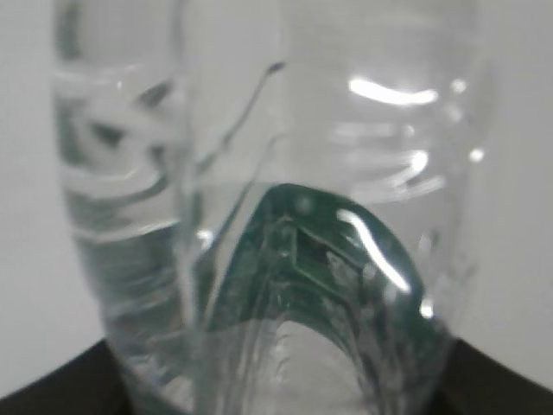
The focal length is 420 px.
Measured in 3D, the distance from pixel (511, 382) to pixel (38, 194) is 13 inches.
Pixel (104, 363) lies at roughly 3 inches from the camera.
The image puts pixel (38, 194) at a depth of 12 inches.
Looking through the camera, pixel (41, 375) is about 13 inches away.
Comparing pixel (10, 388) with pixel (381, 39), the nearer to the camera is pixel (10, 388).
